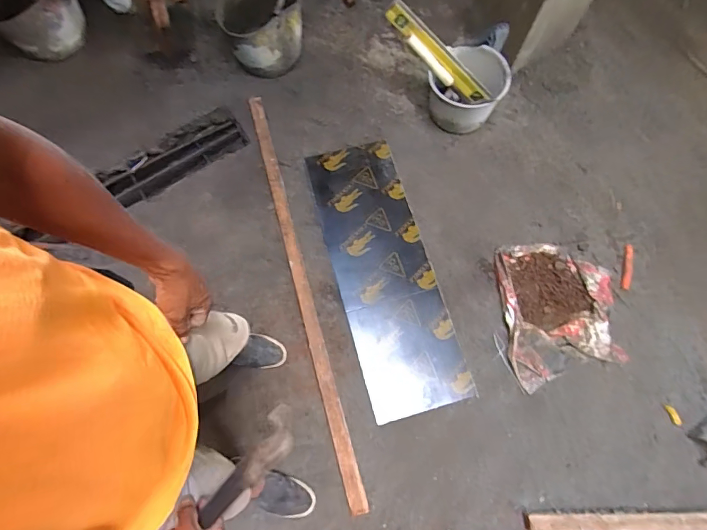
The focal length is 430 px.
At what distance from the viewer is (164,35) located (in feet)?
5.472

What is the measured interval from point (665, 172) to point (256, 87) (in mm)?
1565

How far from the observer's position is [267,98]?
5.430ft

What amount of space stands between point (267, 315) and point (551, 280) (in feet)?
3.101

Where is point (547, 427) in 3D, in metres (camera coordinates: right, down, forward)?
(0.587, 0.492, 1.287)

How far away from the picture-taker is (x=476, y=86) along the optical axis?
150.3 centimetres

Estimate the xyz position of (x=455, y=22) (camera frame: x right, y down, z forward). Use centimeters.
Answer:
(45.1, -107.2, 188.3)

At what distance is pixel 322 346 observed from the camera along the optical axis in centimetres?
131.0

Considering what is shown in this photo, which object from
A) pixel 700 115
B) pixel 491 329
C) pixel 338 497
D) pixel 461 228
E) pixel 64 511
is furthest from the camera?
pixel 700 115

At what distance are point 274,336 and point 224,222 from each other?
434 millimetres

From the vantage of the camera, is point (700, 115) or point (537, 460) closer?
point (537, 460)

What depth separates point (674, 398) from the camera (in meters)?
1.303

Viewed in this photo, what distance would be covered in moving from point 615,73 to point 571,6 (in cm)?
37.4

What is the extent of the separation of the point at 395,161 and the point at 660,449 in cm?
123.8

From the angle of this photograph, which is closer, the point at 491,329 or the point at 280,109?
the point at 491,329

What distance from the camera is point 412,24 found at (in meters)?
1.363

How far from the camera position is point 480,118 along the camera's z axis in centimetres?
151.7

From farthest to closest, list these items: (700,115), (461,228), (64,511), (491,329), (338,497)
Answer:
(700,115)
(461,228)
(491,329)
(338,497)
(64,511)

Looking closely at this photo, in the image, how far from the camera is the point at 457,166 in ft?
5.207

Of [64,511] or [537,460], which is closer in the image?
[64,511]

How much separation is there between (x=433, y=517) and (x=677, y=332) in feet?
3.187

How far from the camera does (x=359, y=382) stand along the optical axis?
1.314m

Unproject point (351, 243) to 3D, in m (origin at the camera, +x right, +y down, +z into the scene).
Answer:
(-0.008, -0.075, 1.448)
